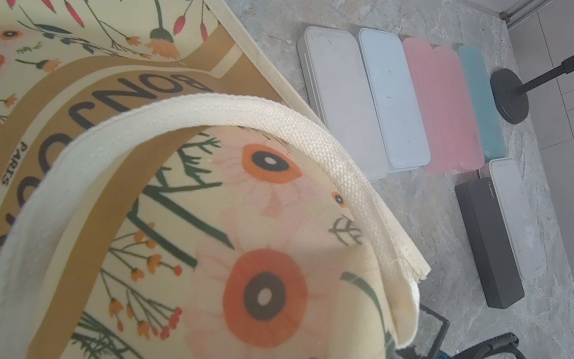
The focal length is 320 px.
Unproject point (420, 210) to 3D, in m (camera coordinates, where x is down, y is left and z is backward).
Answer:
(0.045, -0.204, -0.458)

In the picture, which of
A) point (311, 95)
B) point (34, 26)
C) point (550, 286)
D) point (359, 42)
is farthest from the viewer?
point (550, 286)

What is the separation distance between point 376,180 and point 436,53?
0.275m

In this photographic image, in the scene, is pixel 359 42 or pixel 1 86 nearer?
pixel 1 86

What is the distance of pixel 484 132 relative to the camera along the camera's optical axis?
0.561m

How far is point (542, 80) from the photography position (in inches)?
22.73

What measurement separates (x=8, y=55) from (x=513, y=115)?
0.761m

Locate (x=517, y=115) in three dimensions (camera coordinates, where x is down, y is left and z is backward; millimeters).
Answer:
(-127, -491, -619)

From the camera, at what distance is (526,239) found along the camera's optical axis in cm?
52.0

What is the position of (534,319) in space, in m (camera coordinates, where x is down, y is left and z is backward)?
(0.236, -0.446, -0.513)

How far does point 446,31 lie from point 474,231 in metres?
0.369

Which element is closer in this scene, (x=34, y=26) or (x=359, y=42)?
(x=34, y=26)

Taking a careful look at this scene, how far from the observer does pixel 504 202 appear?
1.718 feet

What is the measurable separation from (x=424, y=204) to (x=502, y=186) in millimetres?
195

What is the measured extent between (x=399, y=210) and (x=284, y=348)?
1.190ft

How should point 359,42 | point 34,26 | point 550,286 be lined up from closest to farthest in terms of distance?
point 34,26 → point 359,42 → point 550,286

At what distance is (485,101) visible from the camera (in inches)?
23.10

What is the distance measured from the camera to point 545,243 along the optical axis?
1.910 ft

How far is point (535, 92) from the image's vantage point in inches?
27.59

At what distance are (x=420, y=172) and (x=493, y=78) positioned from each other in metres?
0.320

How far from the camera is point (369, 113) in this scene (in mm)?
429

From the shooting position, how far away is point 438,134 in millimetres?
499
